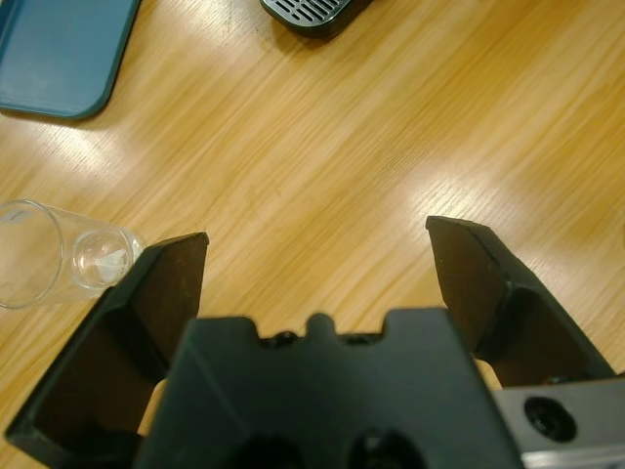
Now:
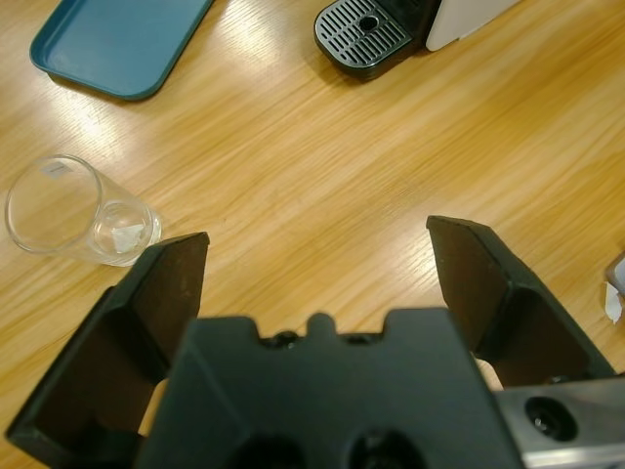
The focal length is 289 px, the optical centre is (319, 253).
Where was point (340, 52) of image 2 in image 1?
[291, 12]
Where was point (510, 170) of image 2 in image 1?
[507, 113]
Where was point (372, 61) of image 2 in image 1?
[329, 14]
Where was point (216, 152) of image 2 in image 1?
[181, 157]
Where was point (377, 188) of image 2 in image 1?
[360, 162]
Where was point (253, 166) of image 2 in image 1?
[223, 164]
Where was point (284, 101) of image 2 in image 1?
[242, 83]
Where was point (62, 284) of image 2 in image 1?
[62, 323]
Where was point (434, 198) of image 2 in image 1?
[425, 162]
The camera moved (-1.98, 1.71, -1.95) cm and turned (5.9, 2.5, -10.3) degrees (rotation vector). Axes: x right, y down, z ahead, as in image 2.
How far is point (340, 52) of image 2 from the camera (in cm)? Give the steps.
Match in image 1: (291, 12)
Lens distortion: small
Without the rotation = (291, 12) rotated by (-5.9, -2.5, 10.3) degrees = (319, 56)
Disparity in x = 319 - 340 = -21 px
Pixels from centre = 319 - 319 = 0 px
Depth = (focal length * move right - pixels from centre * move ahead) / disparity = (289 * (-1.98) - 0 * (-1.95)) / (-21) = (-572.22 - 0) / (-21) = -572.22 / (-21) = 27.2 cm
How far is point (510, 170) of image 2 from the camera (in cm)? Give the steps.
Match in image 1: (507, 113)
Lens distortion: small
Without the rotation = (507, 113) rotated by (-5.9, -2.5, 10.3) degrees = (501, 183)
Disparity in y = 183 - 170 = 13 px
Pixels from centre = 183 - 253 = -70 px
Depth = (focal length * move down - pixels from centre * move ahead) / disparity = (289 * 1.71 - (-70) * (-1.95)) / 13 = (494.19 - 136.5) / 13 = 357.69 / 13 = 27.5 cm
